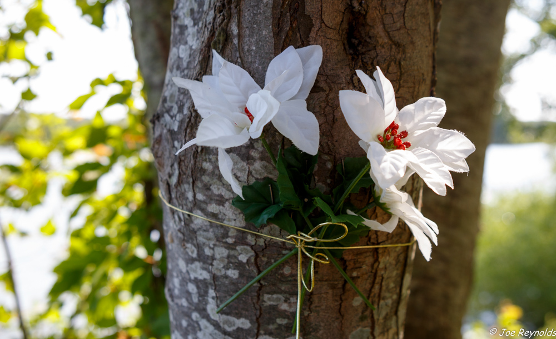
the white artificial flower located at (256, 104) span across = 159 mm
required jaw opening for the white flower petal located at (445, 144) = 33 mm
viewer distance to the green plastic leaf located at (286, 185) = 420 mm
